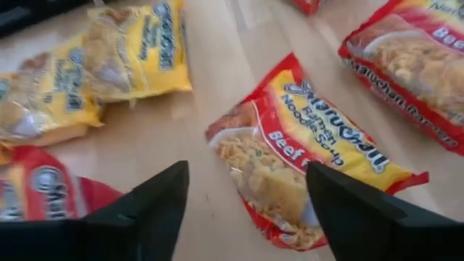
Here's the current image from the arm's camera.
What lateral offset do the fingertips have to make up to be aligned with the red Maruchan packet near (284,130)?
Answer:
Right: 2.6 cm
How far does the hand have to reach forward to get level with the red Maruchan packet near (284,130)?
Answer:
5.8 cm
